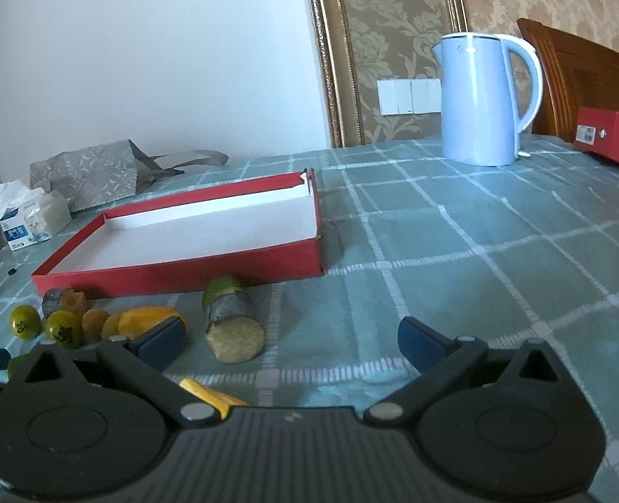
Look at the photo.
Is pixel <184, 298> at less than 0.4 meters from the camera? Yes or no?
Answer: Yes.
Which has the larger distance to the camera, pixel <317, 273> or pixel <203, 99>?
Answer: Pixel <203, 99>.
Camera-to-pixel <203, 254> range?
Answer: 0.321 meters.
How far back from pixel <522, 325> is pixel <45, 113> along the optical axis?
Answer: 0.543 meters.
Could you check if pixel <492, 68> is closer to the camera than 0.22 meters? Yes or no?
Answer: No.
